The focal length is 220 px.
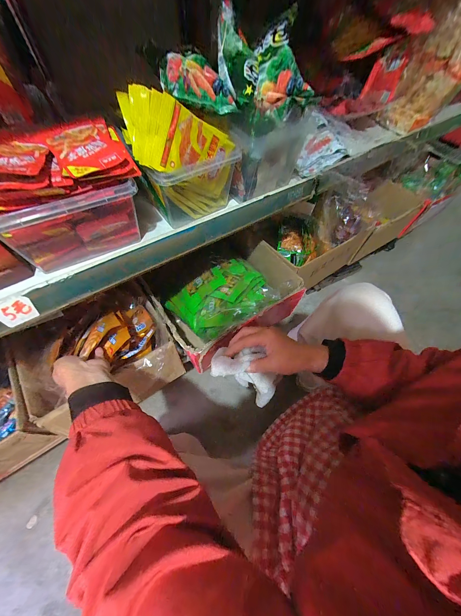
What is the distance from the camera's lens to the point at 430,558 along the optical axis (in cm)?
8.1

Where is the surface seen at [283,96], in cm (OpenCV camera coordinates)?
(8.2, -32.5, 37.2)

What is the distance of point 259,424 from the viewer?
0.672 meters

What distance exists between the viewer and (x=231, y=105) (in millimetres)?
341

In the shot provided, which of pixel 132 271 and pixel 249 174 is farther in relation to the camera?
pixel 249 174

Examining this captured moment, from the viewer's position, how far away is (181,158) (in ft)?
1.041

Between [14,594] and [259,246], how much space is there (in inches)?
38.66

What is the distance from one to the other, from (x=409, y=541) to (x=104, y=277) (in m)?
0.401

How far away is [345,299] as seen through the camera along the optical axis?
1.403ft

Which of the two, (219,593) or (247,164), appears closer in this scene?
(219,593)

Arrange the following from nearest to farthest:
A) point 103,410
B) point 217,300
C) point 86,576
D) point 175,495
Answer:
point 86,576 < point 175,495 < point 103,410 < point 217,300

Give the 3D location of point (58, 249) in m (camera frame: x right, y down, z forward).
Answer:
(-0.245, -0.079, 0.319)

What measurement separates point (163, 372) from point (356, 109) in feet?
2.578

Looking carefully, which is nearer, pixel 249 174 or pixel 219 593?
pixel 219 593

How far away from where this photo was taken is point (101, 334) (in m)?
0.402

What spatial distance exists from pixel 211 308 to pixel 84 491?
398 millimetres

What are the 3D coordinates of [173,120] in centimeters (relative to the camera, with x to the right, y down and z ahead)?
(-6.9, -22.4, 28.8)

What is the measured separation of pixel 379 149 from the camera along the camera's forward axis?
0.578 meters

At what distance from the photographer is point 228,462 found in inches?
13.38

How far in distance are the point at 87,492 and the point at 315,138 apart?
2.289 ft

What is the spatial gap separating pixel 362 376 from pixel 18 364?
2.016ft

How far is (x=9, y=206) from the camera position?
10.14 inches

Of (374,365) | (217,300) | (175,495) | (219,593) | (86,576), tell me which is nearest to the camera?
(219,593)
